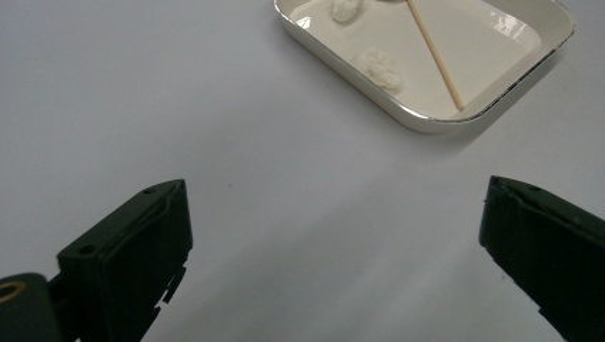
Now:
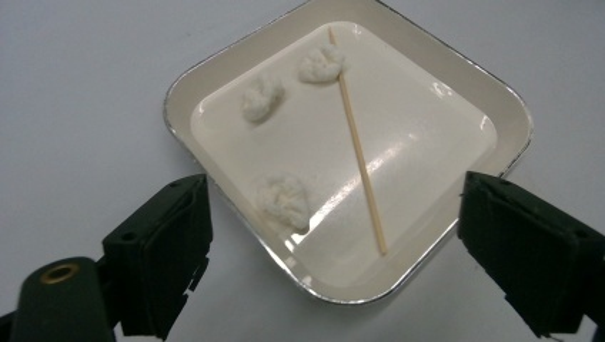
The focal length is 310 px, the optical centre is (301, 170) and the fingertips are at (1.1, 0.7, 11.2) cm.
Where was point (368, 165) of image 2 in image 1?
[440, 53]
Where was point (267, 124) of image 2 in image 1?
[353, 25]
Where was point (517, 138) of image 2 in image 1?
[560, 36]
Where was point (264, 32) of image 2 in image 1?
out of view
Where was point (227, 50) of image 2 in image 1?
out of view
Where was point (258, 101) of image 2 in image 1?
[348, 5]
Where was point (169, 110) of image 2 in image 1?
[279, 3]
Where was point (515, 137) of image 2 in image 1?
[558, 37]
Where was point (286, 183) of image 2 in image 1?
[380, 55]
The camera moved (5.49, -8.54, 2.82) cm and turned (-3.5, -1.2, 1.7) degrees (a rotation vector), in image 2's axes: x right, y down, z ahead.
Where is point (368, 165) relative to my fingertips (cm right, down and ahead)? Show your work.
In image 1: (440, 53)
Lens distortion: small
Corrected for the turn = (440, 53) rotated by (3.5, 1.2, -1.7) degrees = (448, 25)
Disparity in y = 25 - 165 = -140 px
Pixels from centre = 25 - 170 = -145 px
Depth = (focal length · move down - pixels from centre · move ahead) / disparity = (310 · (-8.54) - (-145) · 2.82) / (-140) = (-2647.4 - (-408.9)) / (-140) = -2238.5 / (-140) = 16.0 cm
Right of the camera = (x - centre x) · depth / focal length = (368 - 301) · 16.0 / 310 = 3.5 cm
Down from the camera = (y - centre y) · depth / focal length = (165 - 170) · 16.0 / 310 = -0.3 cm
Offset = (right, down, depth) - fingertips = (3.5, -0.3, 16.0) - (1.1, 0.7, 11.2) = (2.4, -1.0, 4.8) cm
Between the fingers? no
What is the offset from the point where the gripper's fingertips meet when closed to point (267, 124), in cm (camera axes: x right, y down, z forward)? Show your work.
In image 1: (353, 25)
Lens distortion: small
Corrected for the turn = (353, 25) rotated by (3.5, 1.2, -1.7) degrees = (357, -1)
Disparity in y = -1 - 124 = -125 px
Pixels from centre = -1 - 170 = -171 px
Depth = (focal length · move down - pixels from centre · move ahead) / disparity = (310 · (-8.54) - (-171) · 2.82) / (-125) = (-2647.4 - (-482.22)) / (-125) = -2165.18 / (-125) = 17.3 cm
Right of the camera = (x - centre x) · depth / focal length = (267 - 301) · 17.3 / 310 = -1.9 cm
Down from the camera = (y - centre y) · depth / focal length = (124 - 170) · 17.3 / 310 = -2.6 cm
Offset = (right, down, depth) - fingertips = (-1.9, -2.6, 17.3) - (1.1, 0.7, 11.2) = (-3.0, -3.3, 6.1) cm
Between the fingers? no
